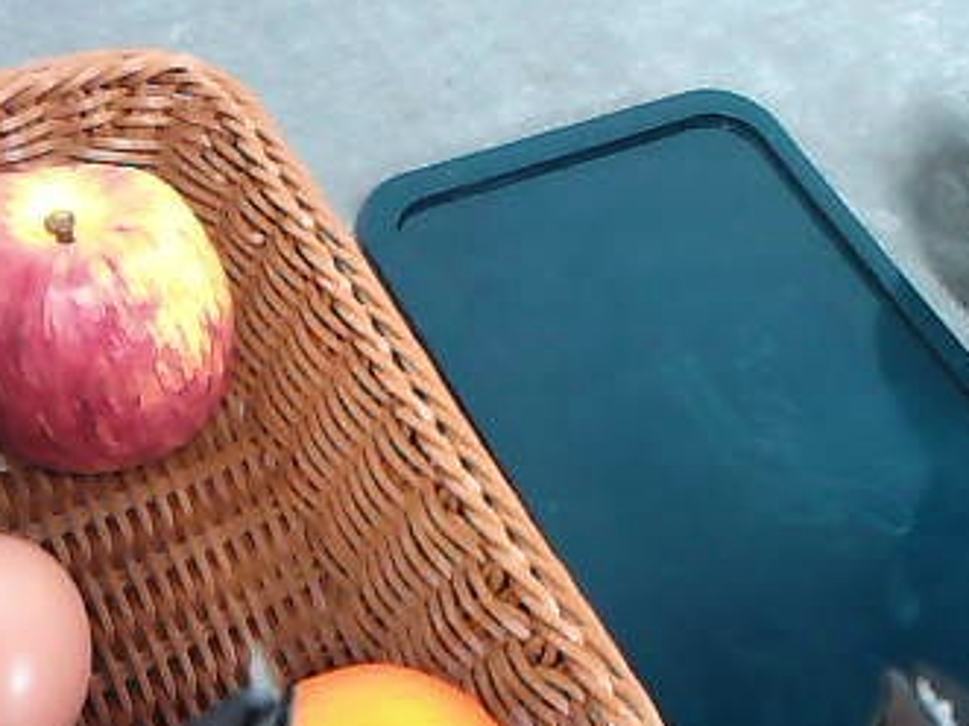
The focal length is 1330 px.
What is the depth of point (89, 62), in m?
0.367
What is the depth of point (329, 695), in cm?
27.6
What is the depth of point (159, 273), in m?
0.316
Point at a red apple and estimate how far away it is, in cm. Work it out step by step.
Location: (71, 279)
Opposite edges: (76, 165), (76, 469)
Size in pixels = 469 - 165 = 304 px
Physical size: about 7.5 cm
Distance from the camera = focal length * physical size / size in pixels = 1330 * 7.5 / 304 = 32.8 cm
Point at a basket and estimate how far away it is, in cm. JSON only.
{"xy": [338, 525], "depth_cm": 34.9}
